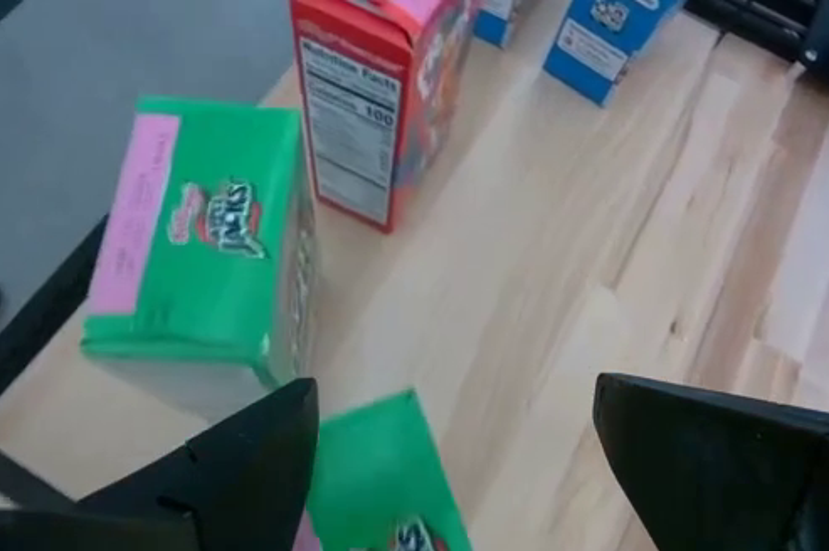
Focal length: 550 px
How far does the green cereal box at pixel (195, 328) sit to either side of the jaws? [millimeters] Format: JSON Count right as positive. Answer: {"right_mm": -57}
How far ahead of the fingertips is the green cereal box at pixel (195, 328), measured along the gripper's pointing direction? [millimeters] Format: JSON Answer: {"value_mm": 16}
